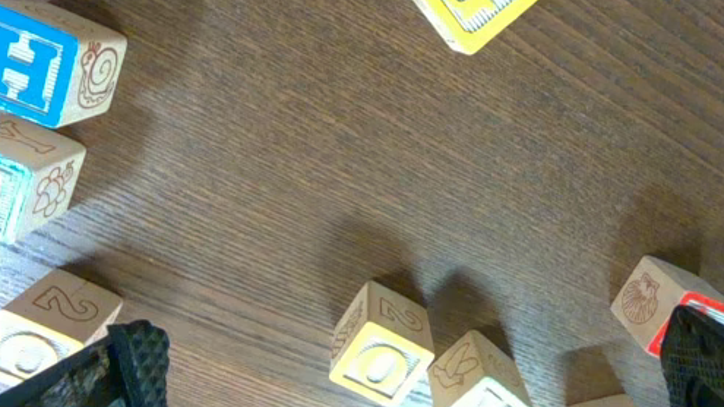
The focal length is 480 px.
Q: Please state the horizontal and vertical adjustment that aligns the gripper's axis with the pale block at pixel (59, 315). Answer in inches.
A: You'd move 4.9 inches to the left and 2.0 inches down.
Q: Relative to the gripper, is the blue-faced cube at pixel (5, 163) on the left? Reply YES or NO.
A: YES
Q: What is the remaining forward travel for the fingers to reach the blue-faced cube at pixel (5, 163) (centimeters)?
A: The blue-faced cube at pixel (5, 163): 6.5 centimeters.
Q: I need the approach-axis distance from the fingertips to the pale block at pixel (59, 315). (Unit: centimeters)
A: Around 6.2 centimeters to go.
